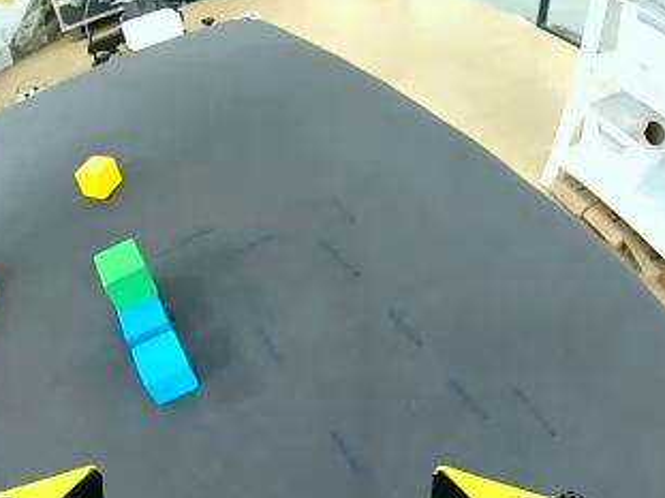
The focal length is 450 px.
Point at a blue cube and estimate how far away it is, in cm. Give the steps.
Position in the image: (163, 364)
Edge pixels: (149, 339), (178, 396)
Size in the image = √((178 - 149)² + (396 - 339)²) = 64 px
Real size ≈ 4.0 cm
Distance = focal length · real size / size in the image = 450 · 4.0 / 64 = 28.1 cm
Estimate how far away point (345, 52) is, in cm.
217.5
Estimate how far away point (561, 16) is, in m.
2.274
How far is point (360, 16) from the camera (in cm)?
254.0
